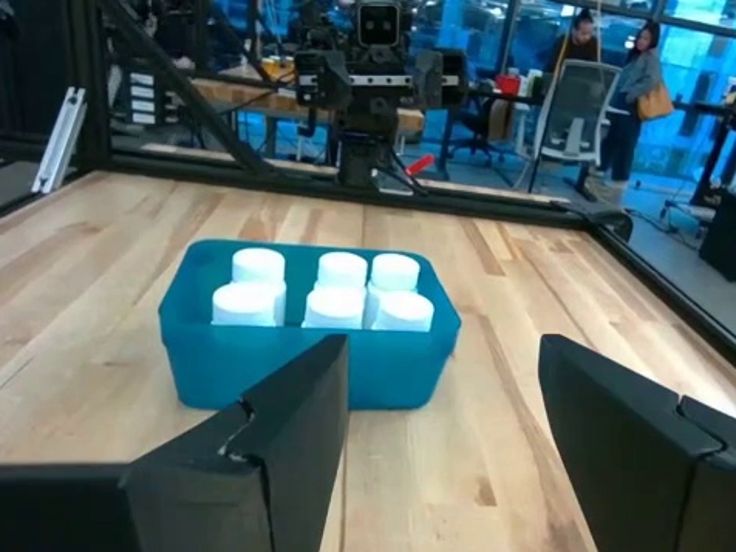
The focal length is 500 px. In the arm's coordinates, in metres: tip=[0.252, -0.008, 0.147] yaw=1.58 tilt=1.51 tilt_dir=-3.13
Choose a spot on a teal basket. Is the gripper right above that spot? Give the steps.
Teal basket: at (223, 356)
Spot straight below the gripper: below the picture
Error right in the picture: about -0.106 m
Error up in the picture: about 0.150 m
Picture right, in the arm's axes = (cos(yaw), sin(yaw)) = (cos(1.58), sin(1.58)) = (-0.009, 1.000)
Picture up, in the arm's axes = (-sin(yaw), cos(yaw)) = (-1.000, -0.009)
Move = error right * picture right + error up * picture up = -0.106 * (-0.009, 1.000) + 0.150 * (-1.000, -0.009) = (-0.149, -0.107) m
New position = tip + move = (0.252, -0.008) + (-0.149, -0.107) = (0.103, -0.115) m
Distance to move = sqrt((-0.149)^2 + (-0.107)^2) = 0.183 m
Lined up (within 0.02 m)? 0.183 >= 0.02, so no
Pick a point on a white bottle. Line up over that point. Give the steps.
White bottle: at (396, 271)
Spot straight below the gripper: below the picture
Error right in the picture: about -0.012 m
Error up in the picture: about 0.252 m
Picture right, in the arm's axes = (cos(yaw), sin(yaw)) = (cos(1.58), sin(1.58)) = (-0.009, 1.000)
Picture up, in the arm's axes = (-sin(yaw), cos(yaw)) = (-1.000, -0.009)
Move = error right * picture right + error up * picture up = -0.012 * (-0.009, 1.000) + 0.252 * (-1.000, -0.009) = (-0.252, -0.014) m
New position = tip + move = (0.252, -0.008) + (-0.252, -0.014) = (0.000, -0.022) m
Distance to move = sqrt((-0.252)^2 + (-0.014)^2) = 0.252 m
Already lined up (within 0.02 m)? 0.252 >= 0.02, so no
